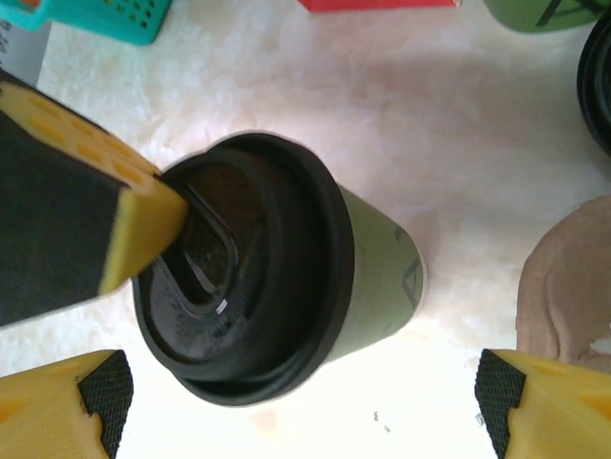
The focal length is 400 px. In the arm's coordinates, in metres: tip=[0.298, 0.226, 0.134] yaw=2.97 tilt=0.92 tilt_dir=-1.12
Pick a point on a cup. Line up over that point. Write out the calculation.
Cup: at (285, 275)
Going straight down, the gripper lands at: (461, 343)
Offset right in the image ≈ -0.007 m
Offset up in the image ≈ 0.022 m
Image right, in the arm's axes = (cos(yaw), sin(yaw)) = (cos(2.97), sin(2.97)) = (-0.985, 0.171)
Image up, in the arm's axes = (-sin(yaw), cos(yaw)) = (-0.171, -0.985)
Move = offset right * image right + offset up * image up = -0.007 * (-0.985, 0.171) + 0.022 * (-0.171, -0.985) = (0.003, -0.023) m
Goal = tip + move = (0.298, 0.226) + (0.003, -0.023) = (0.301, 0.203) m
Length of the move = sqrt(0.003^2 + (-0.023)^2) = 0.023 m
Already lined up (within 0.02 m)? 0.023 >= 0.02, so no
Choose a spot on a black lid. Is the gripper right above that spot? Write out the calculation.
Black lid: at (603, 75)
Going straight down, the gripper lands at: (461, 343)
Offset right in the image ≈ 0.071 m
Offset up in the image ≈ 0.101 m
Image right, in the arm's axes = (cos(yaw), sin(yaw)) = (cos(2.97), sin(2.97)) = (-0.985, 0.171)
Image up, in the arm's axes = (-sin(yaw), cos(yaw)) = (-0.171, -0.985)
Move = offset right * image right + offset up * image up = 0.071 * (-0.985, 0.171) + 0.101 * (-0.171, -0.985) = (-0.087, -0.087) m
Goal = tip + move = (0.298, 0.226) + (-0.087, -0.087) = (0.211, 0.139) m
Length of the move = sqrt((-0.087)^2 + (-0.087)^2) = 0.123 m
Lined up (within 0.02 m)? 0.123 >= 0.02, so no
